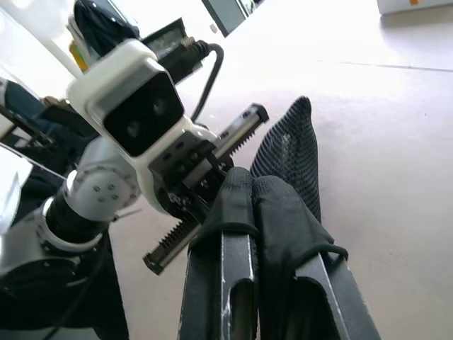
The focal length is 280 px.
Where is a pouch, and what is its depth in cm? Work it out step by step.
Pixel: (290, 152)
Endpoints: (253, 161), (317, 158)
Span in pixels = √((317 − 253)² + (161 − 158)²) = 64 px
True span ≈ 4.8 cm
Depth = focal length × true span ÷ span in pixels = 280 × 4.8 ÷ 64 = 21.0 cm
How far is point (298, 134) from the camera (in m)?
0.208
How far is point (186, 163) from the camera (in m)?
0.159
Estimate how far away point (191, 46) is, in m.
0.156
